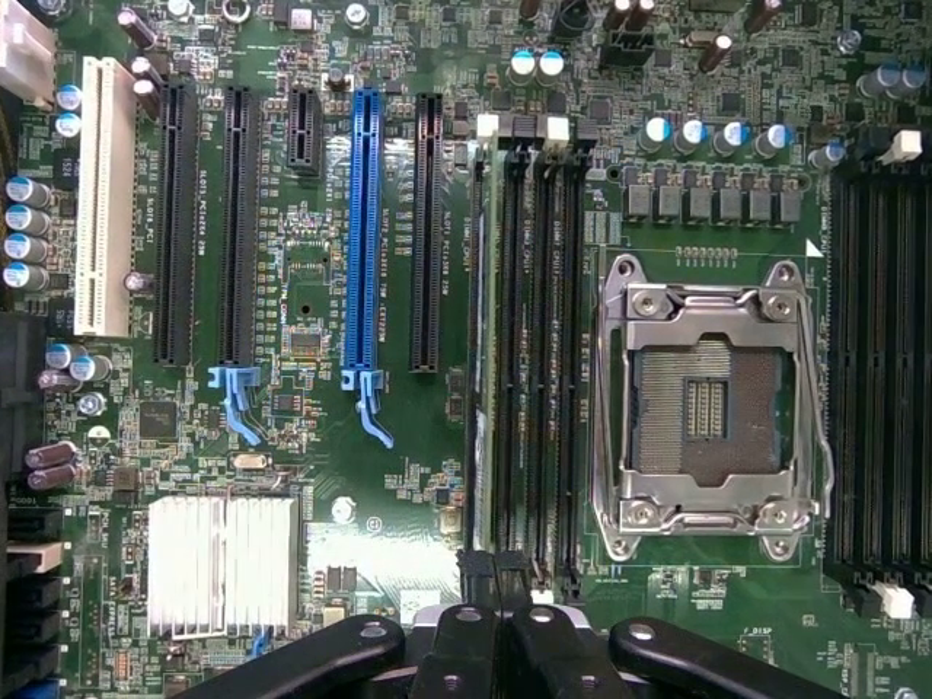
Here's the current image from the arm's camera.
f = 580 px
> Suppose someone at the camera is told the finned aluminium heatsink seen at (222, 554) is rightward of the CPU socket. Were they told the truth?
no
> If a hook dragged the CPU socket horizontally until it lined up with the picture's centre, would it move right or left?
left
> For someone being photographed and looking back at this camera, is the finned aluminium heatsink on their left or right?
right
